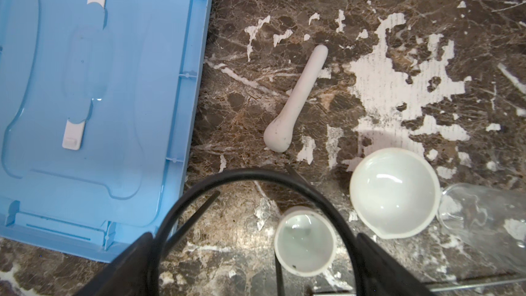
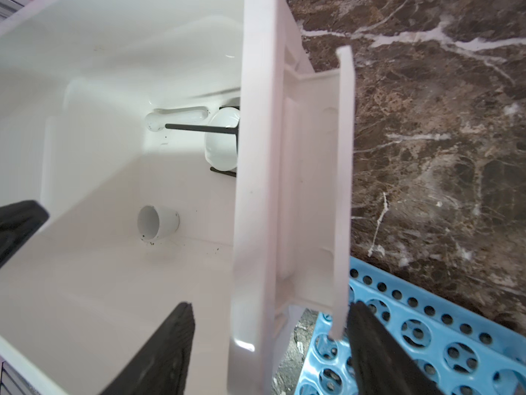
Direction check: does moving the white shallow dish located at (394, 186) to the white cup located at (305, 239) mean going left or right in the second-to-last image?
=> left
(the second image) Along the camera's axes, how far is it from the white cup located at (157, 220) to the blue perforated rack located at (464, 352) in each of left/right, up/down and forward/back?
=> right by 9.8 in; down by 1.8 in; back by 6.0 in
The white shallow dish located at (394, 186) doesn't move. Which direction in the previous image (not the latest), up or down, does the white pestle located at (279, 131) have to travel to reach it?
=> down
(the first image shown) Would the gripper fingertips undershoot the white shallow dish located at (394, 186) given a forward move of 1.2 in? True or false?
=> true
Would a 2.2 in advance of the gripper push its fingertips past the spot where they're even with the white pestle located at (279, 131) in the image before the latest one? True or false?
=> false
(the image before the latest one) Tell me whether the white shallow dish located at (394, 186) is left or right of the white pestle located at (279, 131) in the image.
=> right
